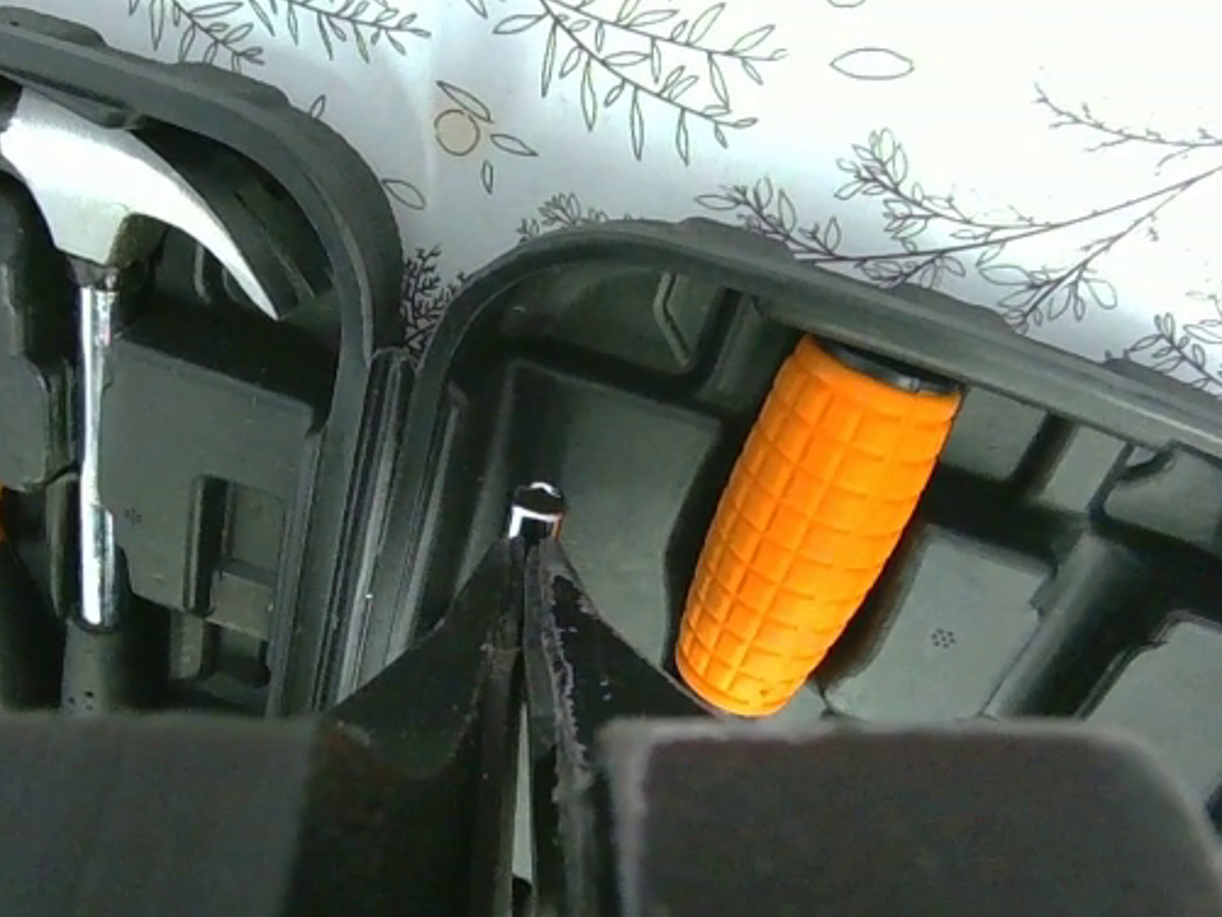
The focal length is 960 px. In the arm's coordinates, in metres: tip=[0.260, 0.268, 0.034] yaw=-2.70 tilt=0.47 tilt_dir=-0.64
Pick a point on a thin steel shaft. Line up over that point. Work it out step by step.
Thin steel shaft: at (535, 508)
Going straight down, the gripper lands at: (547, 513)
Gap right in the picture ~ 0.000 m
Gap up in the picture ~ 0.008 m
Picture right, in the arm's axes = (cos(yaw), sin(yaw)) = (cos(-2.70), sin(-2.70)) = (-0.904, -0.427)
Picture up, in the arm's axes = (-sin(yaw), cos(yaw)) = (0.427, -0.904)
Move = gap right * picture right + gap up * picture up = 0.000 * (-0.904, -0.427) + 0.008 * (0.427, -0.904) = (0.003, -0.007) m
Goal = tip + move = (0.260, 0.268) + (0.003, -0.007) = (0.263, 0.261) m
Length of the move = sqrt(0.003**2 + (-0.007)**2) = 0.008 m
Lined up to begin with (within 0.02 m)? 0.008 < 0.02, so yes
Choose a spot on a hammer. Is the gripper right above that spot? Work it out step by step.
Hammer: at (110, 189)
Going straight down, the gripper lands at: (547, 513)
Gap right in the picture ~ -0.066 m
Gap up in the picture ~ 0.054 m
Picture right, in the arm's axes = (cos(yaw), sin(yaw)) = (cos(-2.70), sin(-2.70)) = (-0.904, -0.427)
Picture up, in the arm's axes = (-sin(yaw), cos(yaw)) = (0.427, -0.904)
Move = gap right * picture right + gap up * picture up = -0.066 * (-0.904, -0.427) + 0.054 * (0.427, -0.904) = (0.083, -0.021) m
Goal = tip + move = (0.260, 0.268) + (0.083, -0.021) = (0.343, 0.247) m
Length of the move = sqrt(0.083**2 + (-0.021)**2) = 0.086 m
Lined up (within 0.02 m)? 0.086 >= 0.02, so no
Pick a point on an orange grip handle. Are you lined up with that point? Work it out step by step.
Orange grip handle: at (815, 518)
Going straight down, the gripper lands at: (547, 513)
Gap right in the picture ~ 0.041 m
Gap up in the picture ~ 0.013 m
Picture right, in the arm's axes = (cos(yaw), sin(yaw)) = (cos(-2.70), sin(-2.70)) = (-0.904, -0.427)
Picture up, in the arm's axes = (-sin(yaw), cos(yaw)) = (0.427, -0.904)
Move = gap right * picture right + gap up * picture up = 0.041 * (-0.904, -0.427) + 0.013 * (0.427, -0.904) = (-0.032, -0.029) m
Goal = tip + move = (0.260, 0.268) + (-0.032, -0.029) = (0.228, 0.239) m
Length of the move = sqrt((-0.032)**2 + (-0.029)**2) = 0.043 m
Lined up (within 0.02 m)? 0.043 >= 0.02, so no
